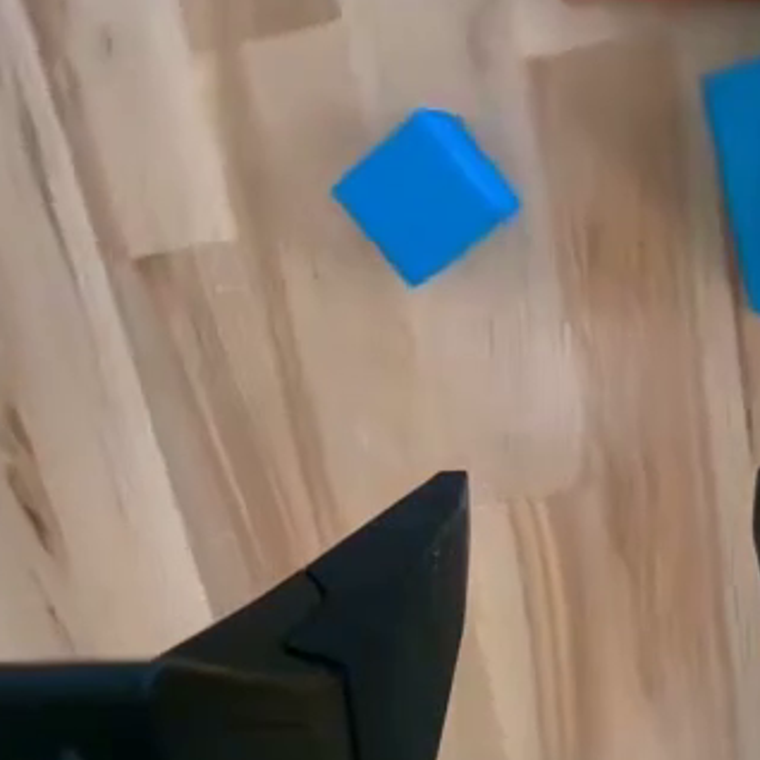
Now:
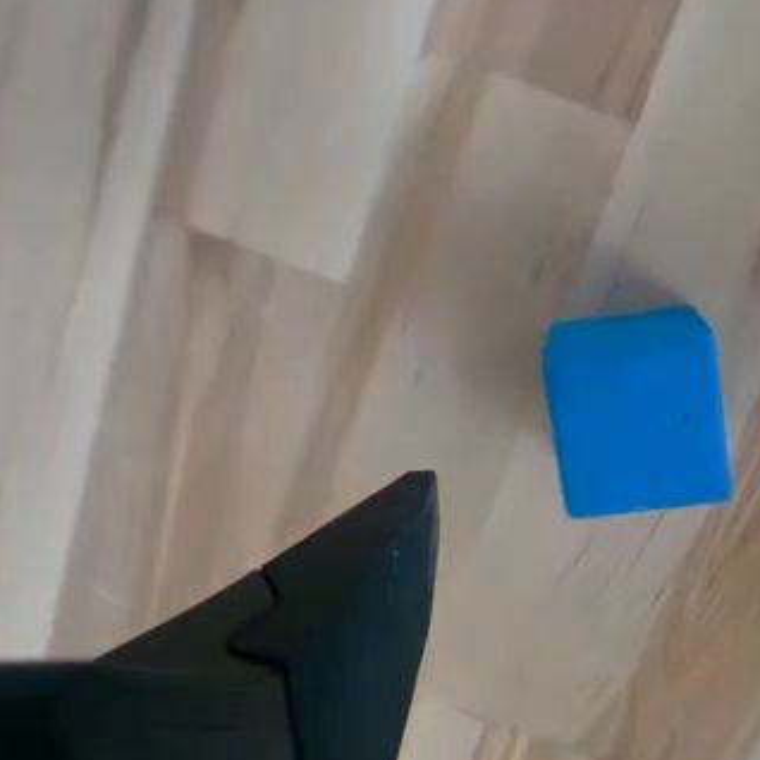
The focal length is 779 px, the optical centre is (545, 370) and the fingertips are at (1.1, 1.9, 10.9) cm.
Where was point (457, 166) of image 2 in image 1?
[256, 117]
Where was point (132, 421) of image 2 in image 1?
[168, 405]
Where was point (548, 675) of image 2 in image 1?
[527, 439]
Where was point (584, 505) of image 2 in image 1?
[419, 273]
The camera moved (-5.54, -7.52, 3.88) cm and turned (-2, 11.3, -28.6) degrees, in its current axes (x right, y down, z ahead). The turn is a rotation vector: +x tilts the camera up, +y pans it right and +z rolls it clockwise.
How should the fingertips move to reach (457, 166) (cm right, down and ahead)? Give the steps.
Match in image 1: (256, 117)
Lens distortion: small
With the camera's turn undone = (256, 117) rotated by (2, -11.3, 28.6) degrees = (252, -92)
Parallax in y = -92 - 166 = -258 px
Pixels from centre = -92 - 370 = -462 px
Depth = (focal length * move down - pixels from centre * move ahead) / parallax = (779 * (-7.52) - (-462) * 3.88) / (-258) = (-5858.08 - (-1792.56)) / (-258) = -4065.52 / (-258) = 15.8 cm
Right of the camera = (x - centre x) * depth / focal length = (457 - 545) * 15.8 / 779 = -1.8 cm
Down from the camera = (y - centre y) * depth / focal length = (166 - 370) * 15.8 / 779 = -4.1 cm
Offset = (right, down, depth) - fingertips = (-1.8, -4.1, 15.8) - (1.1, 1.9, 10.9) = (-2.9, -6.0, 4.9) cm
Between the fingers? no
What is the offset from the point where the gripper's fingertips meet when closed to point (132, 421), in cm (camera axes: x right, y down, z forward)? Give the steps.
Match in image 1: (168, 405)
Lens distortion: small
With the camera's turn undone = (168, 405) rotated by (2, -11.3, 28.6) degrees = (2, 132)
Parallax in y = 132 - 421 = -289 px
Pixels from centre = 132 - 370 = -238 px
Depth = (focal length * move down - pixels from centre * move ahead) / parallax = (779 * (-7.52) - (-238) * 3.88) / (-289) = (-5858.08 - (-923.44)) / (-289) = -4934.64 / (-289) = 17.1 cm
Right of the camera = (x - centre x) * depth / focal length = (132 - 545) * 17.1 / 779 = -9.1 cm
Down from the camera = (y - centre y) * depth / focal length = (421 - 370) * 17.1 / 779 = 1.1 cm
Offset = (right, down, depth) - fingertips = (-9.1, 1.1, 17.1) - (1.1, 1.9, 10.9) = (-10.2, -0.8, 6.2) cm
Between the fingers? no
